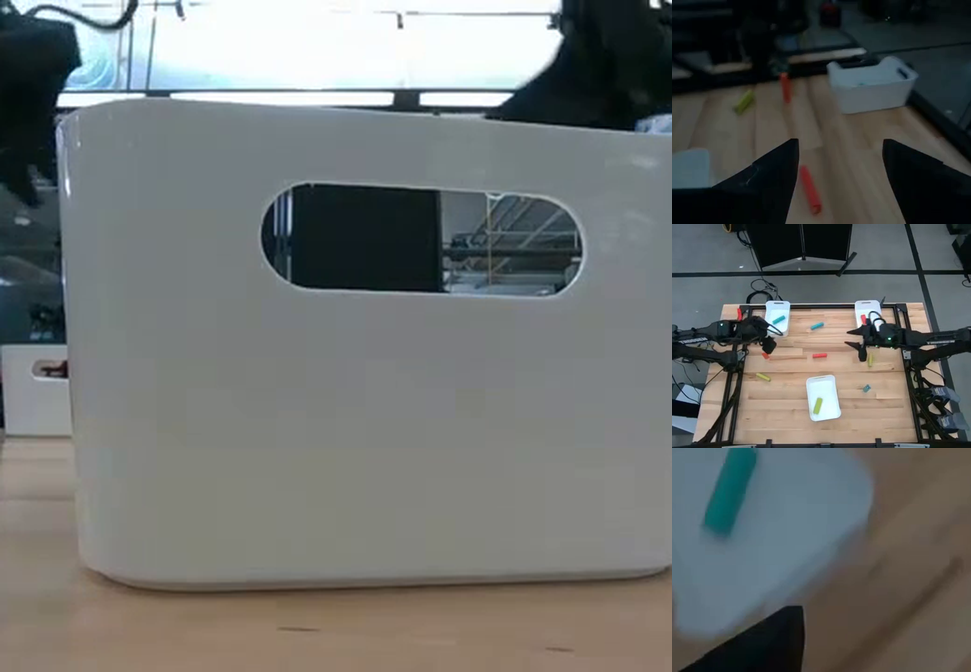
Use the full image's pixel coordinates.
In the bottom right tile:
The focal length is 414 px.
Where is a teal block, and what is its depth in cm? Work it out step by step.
Position in the image: (727, 486)
Edge pixels: (716, 481), (746, 492)
Span in the image = √((746 - 716)² + (492 - 481)²) = 32 px
True span ≈ 1.9 cm
Depth = focal length × true span / span in the image = 414 × 1.9 / 32 = 24.6 cm
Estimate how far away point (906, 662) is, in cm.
29.6
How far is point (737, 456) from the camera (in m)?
0.258
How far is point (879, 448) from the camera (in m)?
0.342
